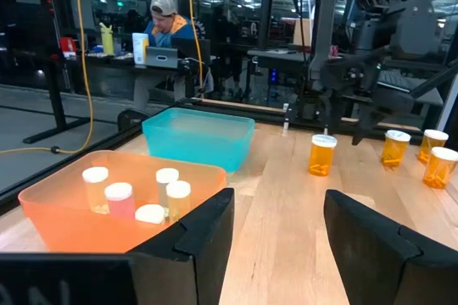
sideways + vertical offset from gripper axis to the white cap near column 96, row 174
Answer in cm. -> Move the gripper 20 cm left and 7 cm down.
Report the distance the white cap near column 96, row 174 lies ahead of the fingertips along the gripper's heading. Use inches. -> Approximately 8 in.
